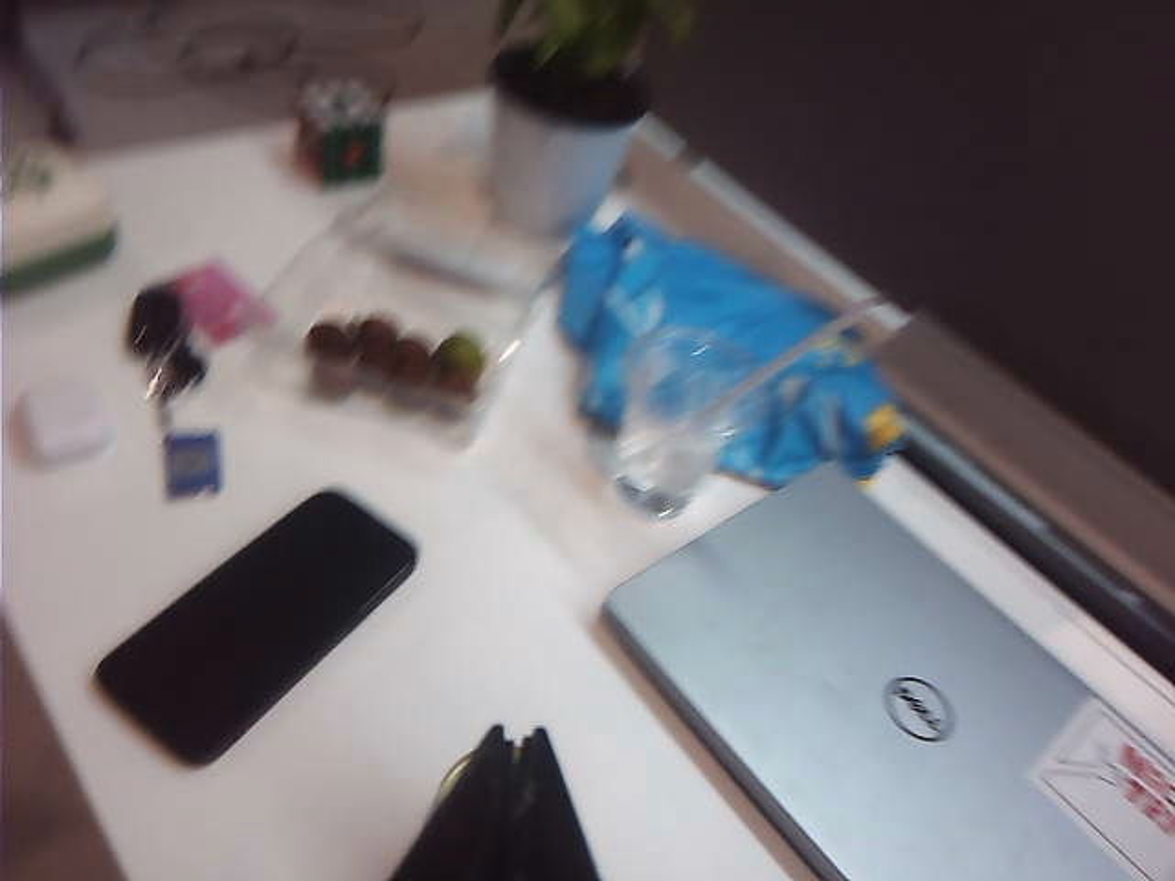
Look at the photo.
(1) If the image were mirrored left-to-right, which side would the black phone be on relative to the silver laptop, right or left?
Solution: Right
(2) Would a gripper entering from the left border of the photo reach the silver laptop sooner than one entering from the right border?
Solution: No
